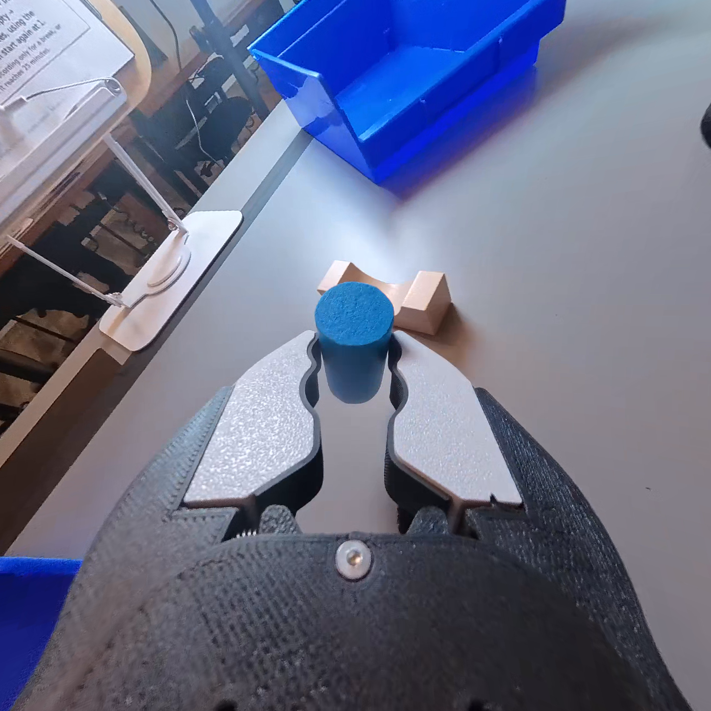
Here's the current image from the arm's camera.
Query: depth of the blue cylinder pillar @ 353,327
Result: 104 mm
Query: depth of the empty blue bin @ 404,77
Result: 389 mm
Query: depth of pixel 22,46
Result: 255 mm
Query: depth of pixel 647,304
Result: 156 mm
